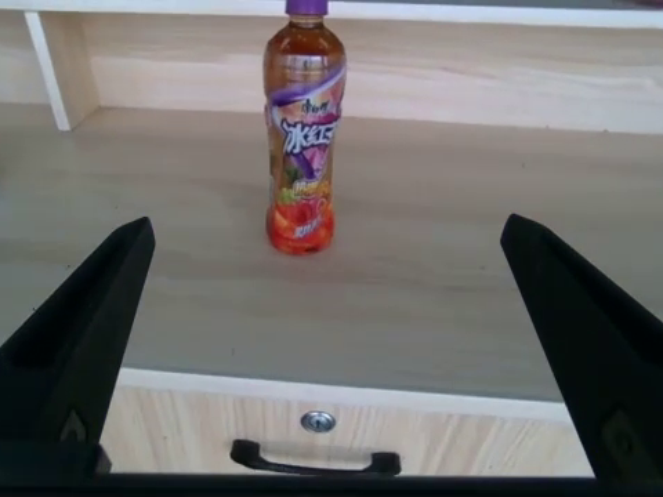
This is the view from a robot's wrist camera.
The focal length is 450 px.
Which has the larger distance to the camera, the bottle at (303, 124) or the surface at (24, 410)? bottle at (303, 124)
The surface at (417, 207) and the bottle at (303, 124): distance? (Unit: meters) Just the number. 0.185
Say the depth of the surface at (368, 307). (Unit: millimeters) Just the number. 360
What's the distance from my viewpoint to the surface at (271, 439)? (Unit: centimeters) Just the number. 32.1
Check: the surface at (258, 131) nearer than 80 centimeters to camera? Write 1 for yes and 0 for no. 1
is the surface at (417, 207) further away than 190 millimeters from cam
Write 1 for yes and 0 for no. 1
